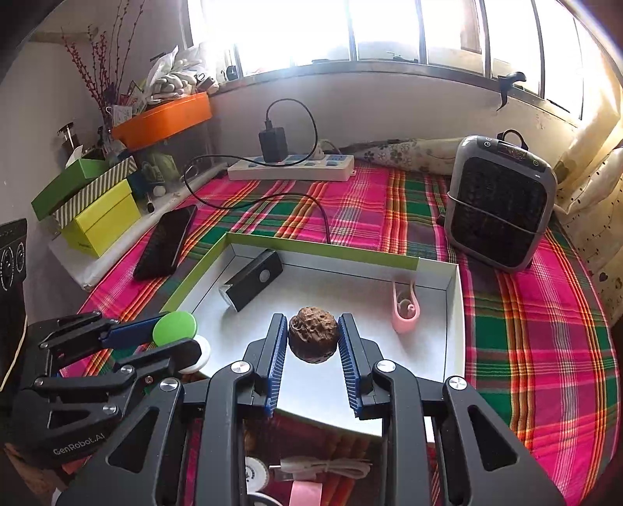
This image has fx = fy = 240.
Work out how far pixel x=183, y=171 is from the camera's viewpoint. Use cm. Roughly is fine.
50
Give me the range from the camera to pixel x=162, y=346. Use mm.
109
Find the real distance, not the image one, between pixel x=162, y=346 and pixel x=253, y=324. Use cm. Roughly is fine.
10
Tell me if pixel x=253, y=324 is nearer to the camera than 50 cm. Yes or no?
yes
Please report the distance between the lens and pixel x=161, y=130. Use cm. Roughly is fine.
38
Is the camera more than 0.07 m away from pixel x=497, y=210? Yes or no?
yes
